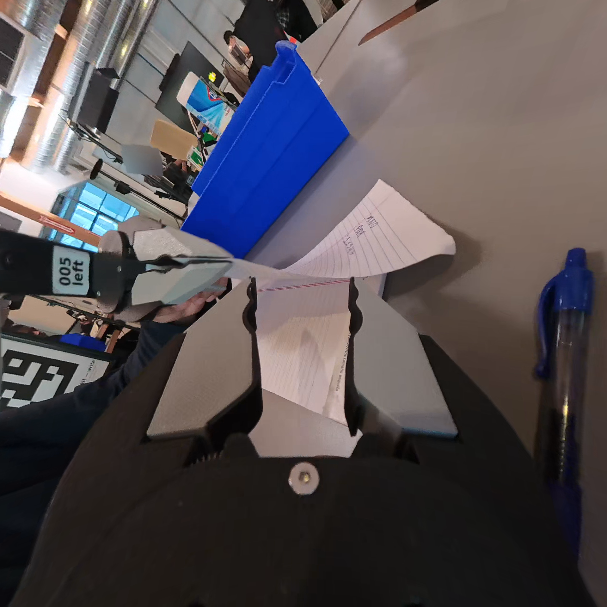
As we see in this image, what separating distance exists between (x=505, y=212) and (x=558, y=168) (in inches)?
1.11

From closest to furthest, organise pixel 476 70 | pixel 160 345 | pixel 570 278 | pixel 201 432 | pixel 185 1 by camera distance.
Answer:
1. pixel 201 432
2. pixel 570 278
3. pixel 476 70
4. pixel 160 345
5. pixel 185 1

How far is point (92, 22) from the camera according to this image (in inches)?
152.88

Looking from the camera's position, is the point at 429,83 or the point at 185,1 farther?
the point at 185,1

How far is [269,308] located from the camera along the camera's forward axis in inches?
11.28

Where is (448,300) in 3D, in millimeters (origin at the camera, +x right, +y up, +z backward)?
(81, 2, -143)

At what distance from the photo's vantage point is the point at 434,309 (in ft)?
0.482

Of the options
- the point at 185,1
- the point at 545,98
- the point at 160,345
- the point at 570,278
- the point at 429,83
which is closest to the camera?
the point at 570,278

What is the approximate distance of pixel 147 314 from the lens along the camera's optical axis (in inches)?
7.97

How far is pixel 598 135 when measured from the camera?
12.1 centimetres

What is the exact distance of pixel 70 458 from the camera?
1.165 ft

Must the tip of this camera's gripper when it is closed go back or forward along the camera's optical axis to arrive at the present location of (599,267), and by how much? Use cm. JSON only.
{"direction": "back", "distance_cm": 4.9}

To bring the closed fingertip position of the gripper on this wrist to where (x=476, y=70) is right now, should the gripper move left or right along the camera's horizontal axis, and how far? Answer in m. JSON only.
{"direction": "right", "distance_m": 0.136}

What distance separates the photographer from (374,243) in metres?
0.203

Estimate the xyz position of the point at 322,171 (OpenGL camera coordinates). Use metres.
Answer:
(0.024, 0.172, -0.331)

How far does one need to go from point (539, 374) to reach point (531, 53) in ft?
0.695

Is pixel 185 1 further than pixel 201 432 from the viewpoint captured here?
Yes

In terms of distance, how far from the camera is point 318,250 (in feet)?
0.844

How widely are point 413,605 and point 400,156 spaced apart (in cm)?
26.6

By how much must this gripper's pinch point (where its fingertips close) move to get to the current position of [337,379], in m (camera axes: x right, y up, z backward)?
(0.024, -0.067, -0.024)

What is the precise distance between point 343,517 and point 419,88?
0.333 metres

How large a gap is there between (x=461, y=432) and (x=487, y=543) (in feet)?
0.075

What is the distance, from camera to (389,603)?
0.036 meters

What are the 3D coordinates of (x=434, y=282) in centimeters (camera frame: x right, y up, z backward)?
(7.9, 1.3, -15.4)

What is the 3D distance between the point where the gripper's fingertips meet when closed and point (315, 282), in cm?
8.8

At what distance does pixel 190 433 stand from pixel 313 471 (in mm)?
31
